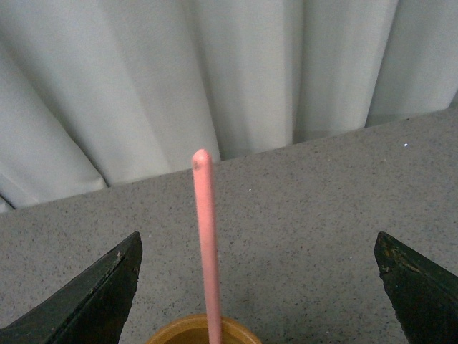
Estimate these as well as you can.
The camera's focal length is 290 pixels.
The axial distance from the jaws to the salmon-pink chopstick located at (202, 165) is 2.3 cm.
